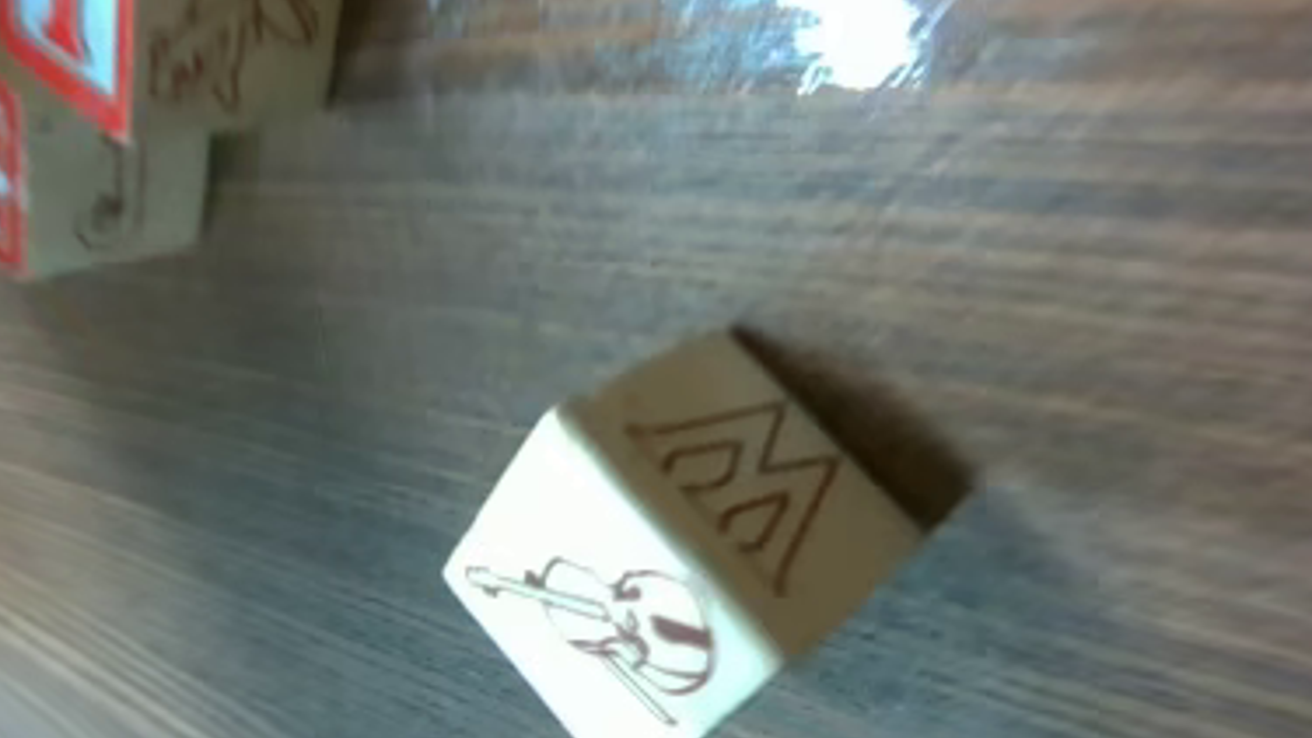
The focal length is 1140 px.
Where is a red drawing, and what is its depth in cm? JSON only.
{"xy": [635, 620], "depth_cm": 10.4}
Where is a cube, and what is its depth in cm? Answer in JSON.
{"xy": [683, 543], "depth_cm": 9.9}
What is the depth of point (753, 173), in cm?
11.2
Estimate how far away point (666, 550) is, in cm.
9.9
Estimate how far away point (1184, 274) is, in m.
0.090
